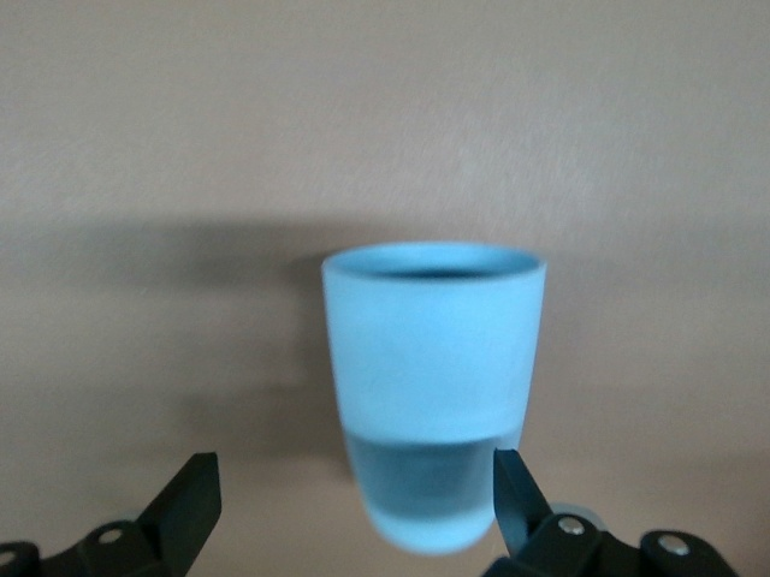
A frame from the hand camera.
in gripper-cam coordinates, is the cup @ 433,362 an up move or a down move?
up
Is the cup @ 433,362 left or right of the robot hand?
right
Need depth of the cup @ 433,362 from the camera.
approximately 13 centimeters
